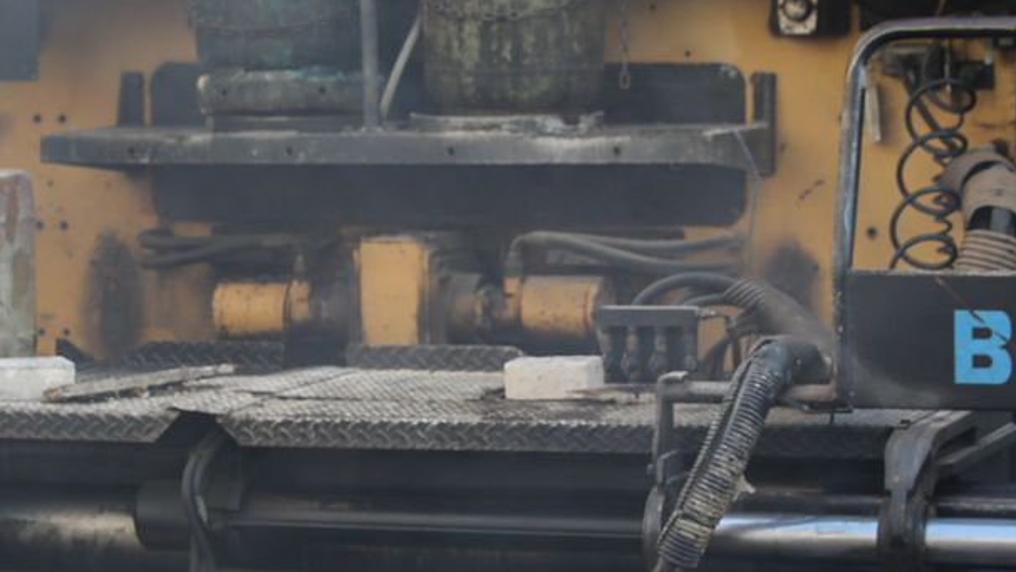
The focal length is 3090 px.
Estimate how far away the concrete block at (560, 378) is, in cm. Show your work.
Opposite edges: (501, 378), (605, 378)
Actual size ≈ 18.1 cm
Apparent size = 605 - 501 = 104 px
Distance from the camera = focal length · actual size / apparent size = 3090 · 18.1 / 104 = 537.8 cm
